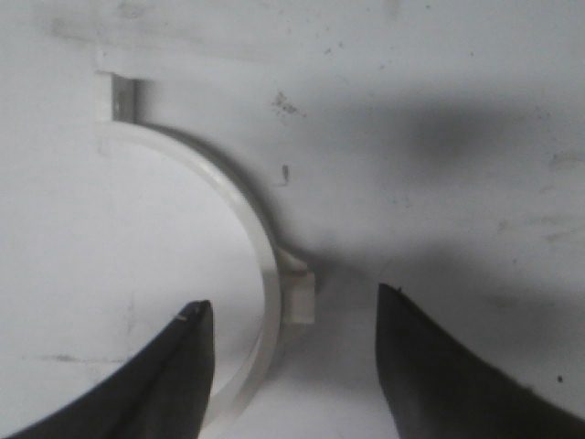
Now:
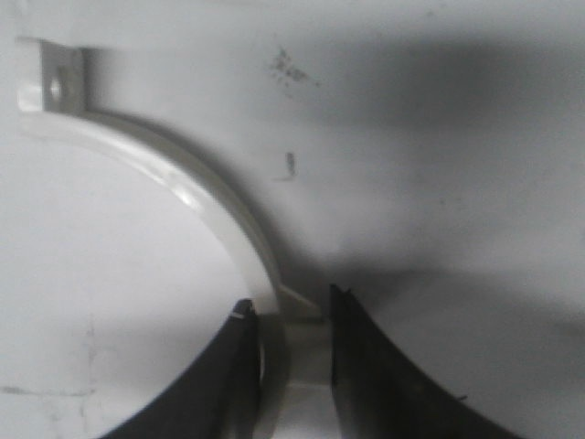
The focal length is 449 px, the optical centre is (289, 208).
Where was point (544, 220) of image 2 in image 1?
[473, 214]
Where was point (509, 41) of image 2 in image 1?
[439, 86]
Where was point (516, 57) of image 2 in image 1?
[445, 97]
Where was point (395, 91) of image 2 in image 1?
[360, 120]
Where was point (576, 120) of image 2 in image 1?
[490, 141]
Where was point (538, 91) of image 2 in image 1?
[462, 121]
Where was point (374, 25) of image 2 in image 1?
[344, 75]
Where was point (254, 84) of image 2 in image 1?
[259, 116]
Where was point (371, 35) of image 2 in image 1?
[342, 82]
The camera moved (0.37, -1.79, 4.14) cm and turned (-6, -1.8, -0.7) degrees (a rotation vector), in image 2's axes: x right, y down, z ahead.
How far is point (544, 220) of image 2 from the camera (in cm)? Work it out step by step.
Same point in image 1: (473, 214)
Lens distortion: small
With the camera's turn undone = (473, 214) rotated by (6, 1.8, 0.7) degrees = (491, 169)
Disparity in x = 491 - 544 = -53 px
Pixels from centre = 491 - 289 = 202 px
Depth = (focal length * move right - pixels from centre * move ahead) / disparity = (449 * 0.37 - 202 * 4.14) / (-53) = (166.13 - 836.28) / (-53) = -670.15 / (-53) = 12.6 cm
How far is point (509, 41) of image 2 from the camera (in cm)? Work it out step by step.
Same point in image 1: (439, 86)
Lens distortion: small
With the camera's turn undone = (439, 86) rotated by (6, 1.8, 0.7) degrees = (462, 34)
Disparity in x = 462 - 509 = -47 px
Pixels from centre = 462 - 289 = 173 px
Depth = (focal length * move right - pixels from centre * move ahead) / disparity = (449 * 0.37 - 173 * 4.14) / (-47) = (166.13 - 716.22) / (-47) = -550.09 / (-47) = 11.7 cm
